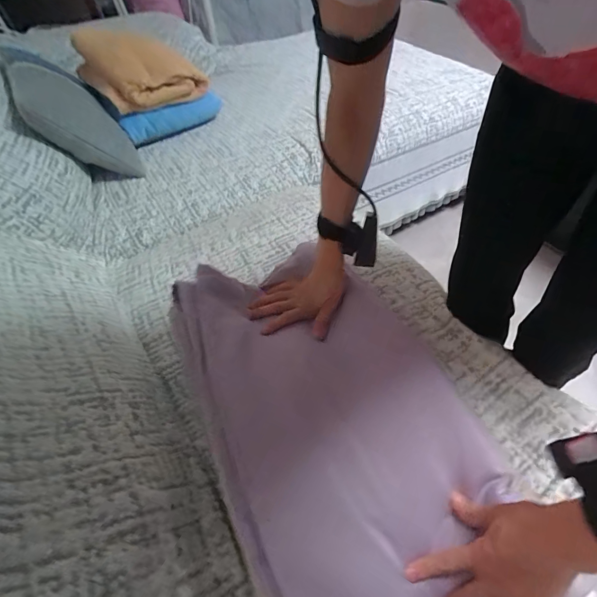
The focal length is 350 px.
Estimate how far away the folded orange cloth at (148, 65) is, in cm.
98.9
